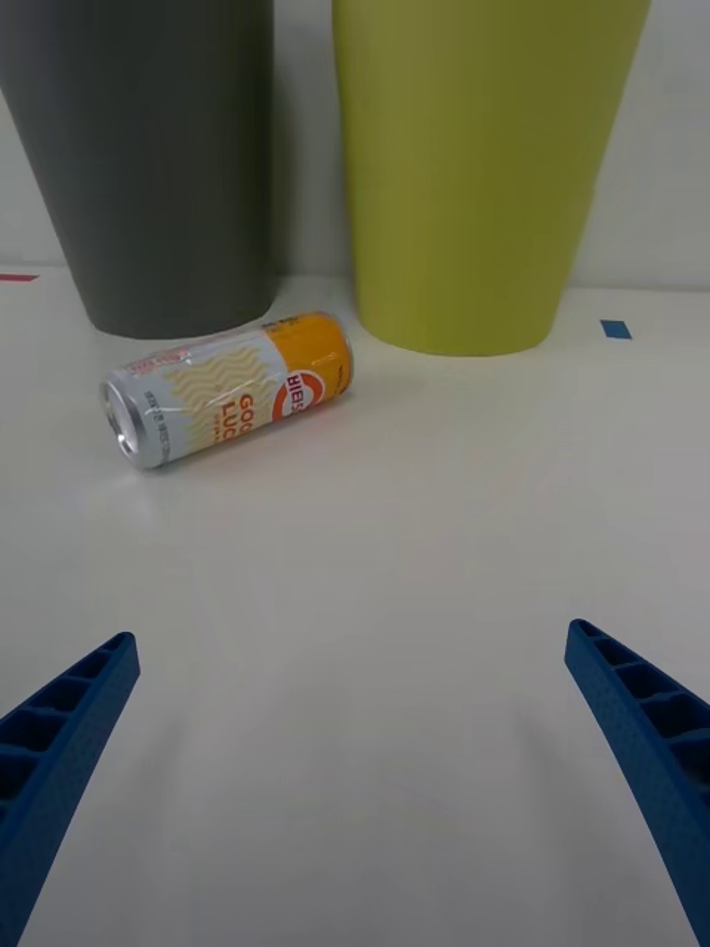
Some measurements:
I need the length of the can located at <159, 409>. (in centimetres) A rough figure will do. Approx. 14 cm.
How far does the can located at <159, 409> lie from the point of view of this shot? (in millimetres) Approx. 278 mm.
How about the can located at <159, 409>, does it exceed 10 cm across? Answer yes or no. No.
